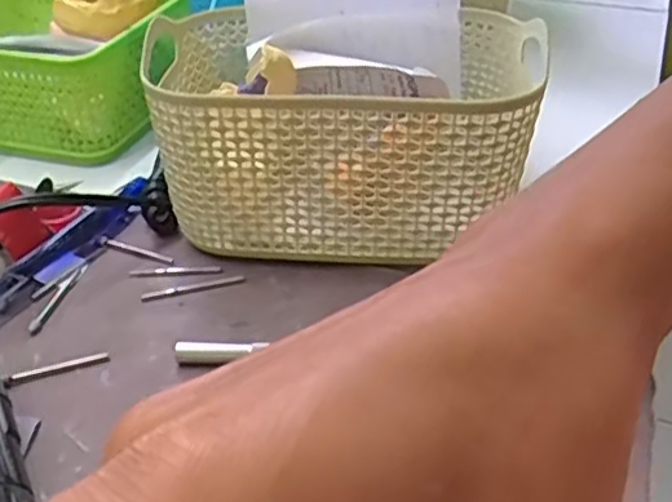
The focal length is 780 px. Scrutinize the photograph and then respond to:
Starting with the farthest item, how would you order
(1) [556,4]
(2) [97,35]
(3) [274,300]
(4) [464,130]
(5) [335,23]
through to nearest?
(1) [556,4] > (2) [97,35] > (5) [335,23] > (3) [274,300] > (4) [464,130]

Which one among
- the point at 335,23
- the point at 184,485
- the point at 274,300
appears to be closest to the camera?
the point at 184,485

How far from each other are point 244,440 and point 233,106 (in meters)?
0.208

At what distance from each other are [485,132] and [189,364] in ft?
0.468

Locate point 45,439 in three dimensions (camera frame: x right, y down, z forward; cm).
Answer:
(-10.0, 6.5, 26.8)

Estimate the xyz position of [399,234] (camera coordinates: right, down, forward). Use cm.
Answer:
(2.7, -0.7, 32.9)

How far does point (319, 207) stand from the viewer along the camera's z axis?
1.066ft

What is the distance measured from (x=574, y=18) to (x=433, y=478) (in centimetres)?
61.4

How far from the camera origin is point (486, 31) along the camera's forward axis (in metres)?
0.378

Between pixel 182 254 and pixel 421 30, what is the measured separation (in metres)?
0.159

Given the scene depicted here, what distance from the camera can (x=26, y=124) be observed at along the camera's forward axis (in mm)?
422

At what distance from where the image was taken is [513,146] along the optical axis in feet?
1.011

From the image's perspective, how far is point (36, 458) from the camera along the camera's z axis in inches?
10.28

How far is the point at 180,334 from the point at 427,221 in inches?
4.36

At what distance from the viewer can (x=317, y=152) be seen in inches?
12.16

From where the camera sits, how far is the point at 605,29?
2.117 ft

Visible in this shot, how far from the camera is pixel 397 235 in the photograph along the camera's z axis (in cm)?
32.9

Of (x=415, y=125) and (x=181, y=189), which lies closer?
(x=415, y=125)

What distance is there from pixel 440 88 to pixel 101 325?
0.619 ft

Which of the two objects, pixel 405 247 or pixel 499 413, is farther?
pixel 405 247

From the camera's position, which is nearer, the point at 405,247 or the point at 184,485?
the point at 184,485

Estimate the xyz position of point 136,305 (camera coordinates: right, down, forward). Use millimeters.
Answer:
(-84, 23, 326)

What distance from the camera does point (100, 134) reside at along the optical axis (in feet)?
1.383
